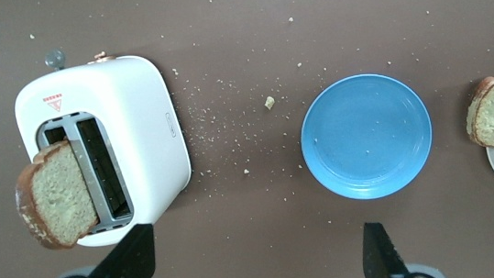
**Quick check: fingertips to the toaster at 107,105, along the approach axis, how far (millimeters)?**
245

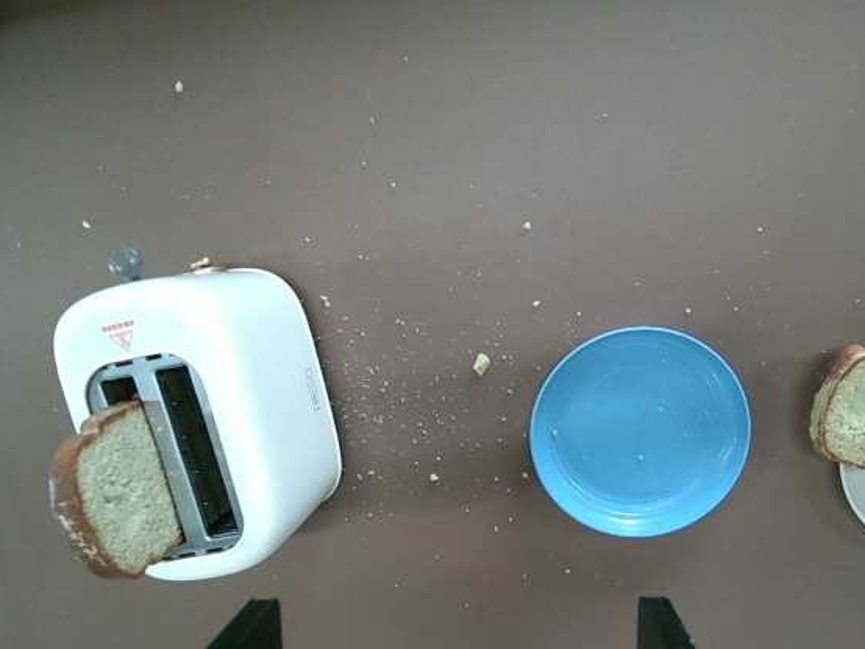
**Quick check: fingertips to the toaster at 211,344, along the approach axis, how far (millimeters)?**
253

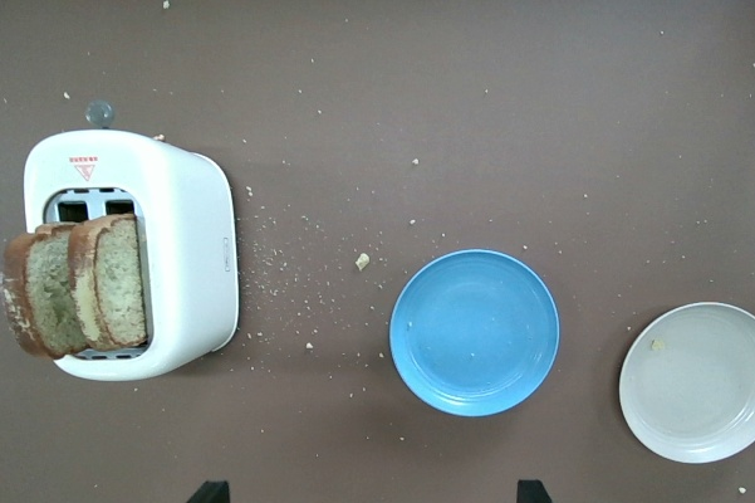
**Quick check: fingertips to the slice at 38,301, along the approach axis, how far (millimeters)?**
207

